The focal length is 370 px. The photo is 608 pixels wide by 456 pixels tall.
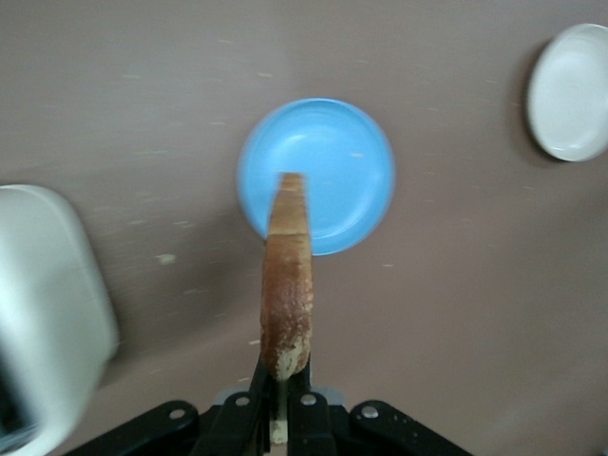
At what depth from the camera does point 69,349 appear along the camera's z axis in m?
0.321

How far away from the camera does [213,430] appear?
98mm

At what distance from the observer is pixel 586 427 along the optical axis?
788 millimetres

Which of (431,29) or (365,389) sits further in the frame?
(365,389)

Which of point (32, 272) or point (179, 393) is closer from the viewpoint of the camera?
point (32, 272)

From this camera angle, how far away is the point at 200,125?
17.13 inches

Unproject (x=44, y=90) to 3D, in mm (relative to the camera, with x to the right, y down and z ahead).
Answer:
(-275, -148, 382)

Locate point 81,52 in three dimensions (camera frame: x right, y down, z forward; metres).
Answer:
(-0.238, -0.189, 0.384)

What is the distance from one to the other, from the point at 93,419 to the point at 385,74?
1.936 ft

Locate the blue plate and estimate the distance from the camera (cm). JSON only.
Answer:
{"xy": [315, 175], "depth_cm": 48.4}

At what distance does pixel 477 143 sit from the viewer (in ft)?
1.825

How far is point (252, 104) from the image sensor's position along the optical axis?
44.8 cm

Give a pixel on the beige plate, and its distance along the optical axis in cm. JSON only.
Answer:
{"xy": [571, 89], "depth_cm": 57.9}

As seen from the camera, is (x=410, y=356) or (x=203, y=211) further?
(x=410, y=356)

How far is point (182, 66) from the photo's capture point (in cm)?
41.6

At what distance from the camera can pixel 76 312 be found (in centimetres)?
35.5

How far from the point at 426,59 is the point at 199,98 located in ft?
1.017

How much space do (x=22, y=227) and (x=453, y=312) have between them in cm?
58.9

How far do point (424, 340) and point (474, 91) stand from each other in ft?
1.295
